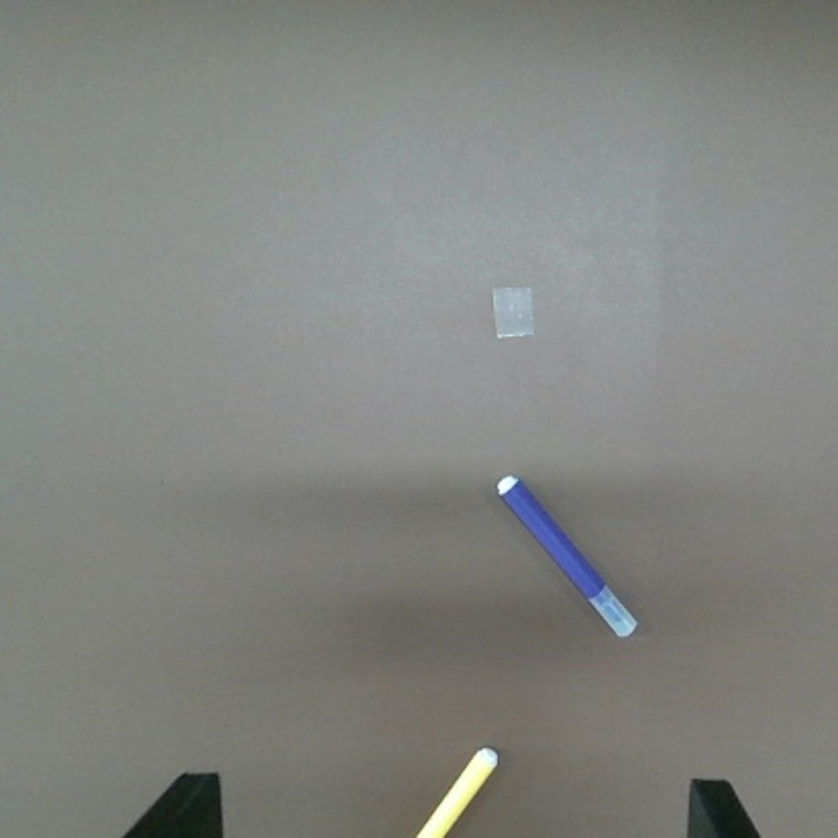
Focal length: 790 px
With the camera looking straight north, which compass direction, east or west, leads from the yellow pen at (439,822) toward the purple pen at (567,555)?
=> East
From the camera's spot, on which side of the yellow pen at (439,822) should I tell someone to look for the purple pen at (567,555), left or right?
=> Right
